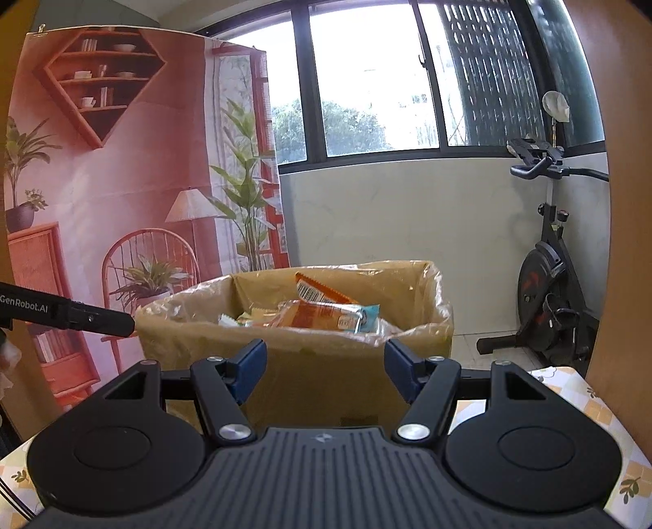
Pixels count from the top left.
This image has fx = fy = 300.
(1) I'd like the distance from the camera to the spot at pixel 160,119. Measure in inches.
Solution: ~38.1 inches
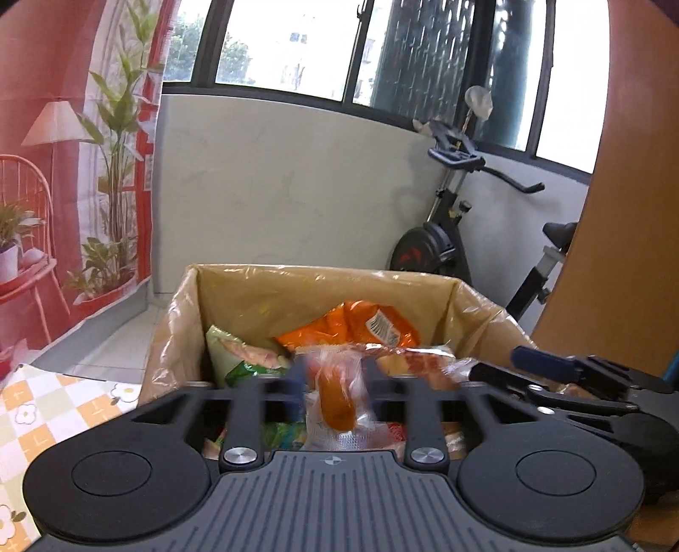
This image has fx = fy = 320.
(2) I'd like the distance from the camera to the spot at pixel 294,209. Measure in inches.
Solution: ~59.5 inches
